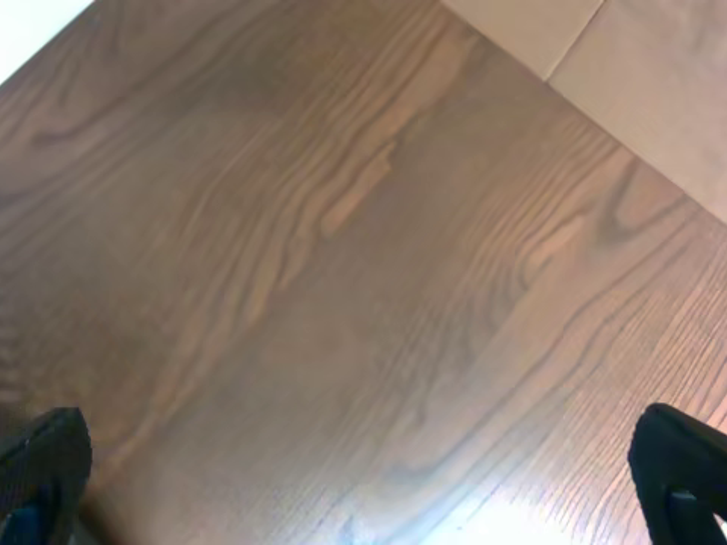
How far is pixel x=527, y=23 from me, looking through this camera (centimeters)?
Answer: 52.2 centimeters
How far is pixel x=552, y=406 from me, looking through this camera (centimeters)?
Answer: 45.7 centimeters
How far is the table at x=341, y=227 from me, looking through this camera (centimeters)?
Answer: 48.0 centimeters
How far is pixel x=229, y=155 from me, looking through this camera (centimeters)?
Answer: 48.8 centimeters
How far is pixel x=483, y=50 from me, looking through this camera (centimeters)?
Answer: 51.5 centimeters
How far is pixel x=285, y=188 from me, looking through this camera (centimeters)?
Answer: 48.4 centimeters
